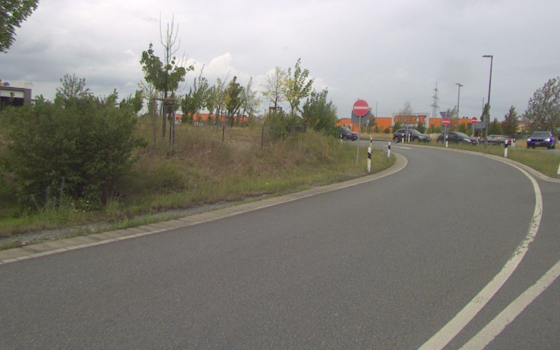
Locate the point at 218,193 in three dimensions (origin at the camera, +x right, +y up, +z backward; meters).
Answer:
(-1.64, -0.46, -11.11)

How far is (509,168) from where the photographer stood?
63.2ft

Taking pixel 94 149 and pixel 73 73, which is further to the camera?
pixel 73 73

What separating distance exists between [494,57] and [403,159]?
14851 mm

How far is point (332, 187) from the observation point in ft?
44.1

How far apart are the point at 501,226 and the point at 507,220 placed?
54 centimetres

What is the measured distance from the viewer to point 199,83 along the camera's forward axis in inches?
1657

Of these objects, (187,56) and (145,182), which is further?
(187,56)

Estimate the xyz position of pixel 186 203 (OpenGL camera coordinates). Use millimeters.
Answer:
(-2234, -659, -9979)

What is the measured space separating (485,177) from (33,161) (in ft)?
47.7

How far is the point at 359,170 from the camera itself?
59.9 feet

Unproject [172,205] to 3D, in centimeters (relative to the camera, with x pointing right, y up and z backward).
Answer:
(-253, -68, -977)

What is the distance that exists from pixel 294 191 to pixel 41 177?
6646 mm

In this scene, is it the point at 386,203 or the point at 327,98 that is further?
the point at 327,98

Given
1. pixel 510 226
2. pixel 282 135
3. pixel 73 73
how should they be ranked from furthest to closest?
pixel 73 73 > pixel 282 135 > pixel 510 226

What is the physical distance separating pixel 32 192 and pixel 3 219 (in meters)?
1.21

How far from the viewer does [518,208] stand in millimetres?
9875

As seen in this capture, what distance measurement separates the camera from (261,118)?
2701cm

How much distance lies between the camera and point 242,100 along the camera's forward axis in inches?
1835

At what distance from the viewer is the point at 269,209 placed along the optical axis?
932 cm

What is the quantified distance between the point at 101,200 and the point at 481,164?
17.8 m

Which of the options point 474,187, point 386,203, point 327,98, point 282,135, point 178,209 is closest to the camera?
point 178,209

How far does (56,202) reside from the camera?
28.1 ft
